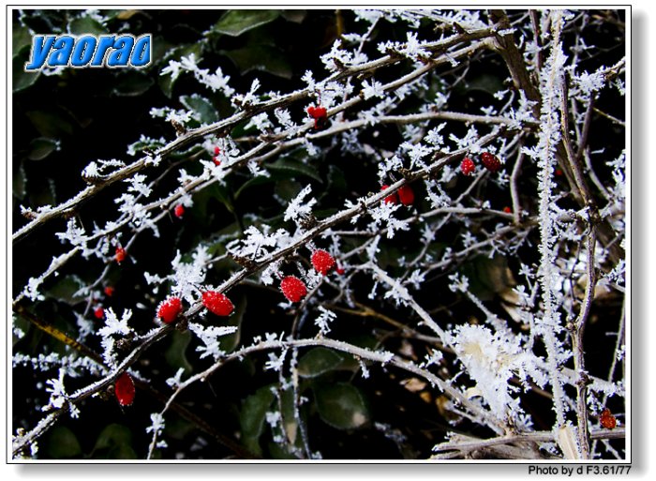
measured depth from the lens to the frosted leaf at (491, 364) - 27 cm.
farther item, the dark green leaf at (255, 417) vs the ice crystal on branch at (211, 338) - The dark green leaf.
